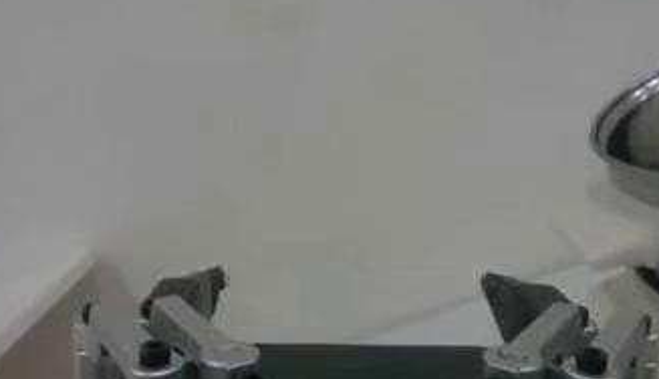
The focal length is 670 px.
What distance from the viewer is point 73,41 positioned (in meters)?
0.700

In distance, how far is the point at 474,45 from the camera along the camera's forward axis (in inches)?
26.18

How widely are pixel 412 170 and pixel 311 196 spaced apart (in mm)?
112

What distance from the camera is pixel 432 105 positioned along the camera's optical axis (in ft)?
2.252

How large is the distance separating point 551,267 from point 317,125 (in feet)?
0.957

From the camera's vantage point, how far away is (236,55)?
69.0cm

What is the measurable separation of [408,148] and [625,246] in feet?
1.297

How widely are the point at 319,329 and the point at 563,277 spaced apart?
10.63 inches

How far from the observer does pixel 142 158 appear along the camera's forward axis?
72.9cm

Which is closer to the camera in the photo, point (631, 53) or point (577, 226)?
point (577, 226)

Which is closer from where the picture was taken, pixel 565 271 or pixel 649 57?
pixel 649 57

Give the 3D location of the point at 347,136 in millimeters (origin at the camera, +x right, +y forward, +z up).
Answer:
(19, 703, 58)

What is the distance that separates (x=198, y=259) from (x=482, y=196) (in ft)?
1.051

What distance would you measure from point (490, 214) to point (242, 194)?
0.268 meters

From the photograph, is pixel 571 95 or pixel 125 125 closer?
pixel 571 95

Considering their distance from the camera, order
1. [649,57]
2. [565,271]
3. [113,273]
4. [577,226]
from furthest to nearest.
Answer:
[113,273], [565,271], [649,57], [577,226]

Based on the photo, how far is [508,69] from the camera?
66.8cm

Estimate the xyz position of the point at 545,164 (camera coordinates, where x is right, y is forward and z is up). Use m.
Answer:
(0.225, 0.692, 0.027)

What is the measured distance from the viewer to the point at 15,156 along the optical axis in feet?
2.428

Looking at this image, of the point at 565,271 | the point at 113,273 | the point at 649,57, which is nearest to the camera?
the point at 649,57

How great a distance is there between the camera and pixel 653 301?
1.178ft

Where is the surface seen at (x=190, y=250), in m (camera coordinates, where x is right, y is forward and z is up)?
(-0.155, 0.753, -0.067)

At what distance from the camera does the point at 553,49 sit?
65.8cm
